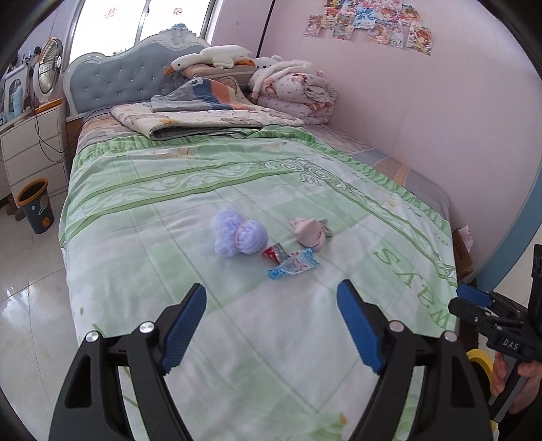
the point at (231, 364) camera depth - 16.2cm.
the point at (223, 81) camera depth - 119.7cm.
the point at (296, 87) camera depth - 115.1cm.
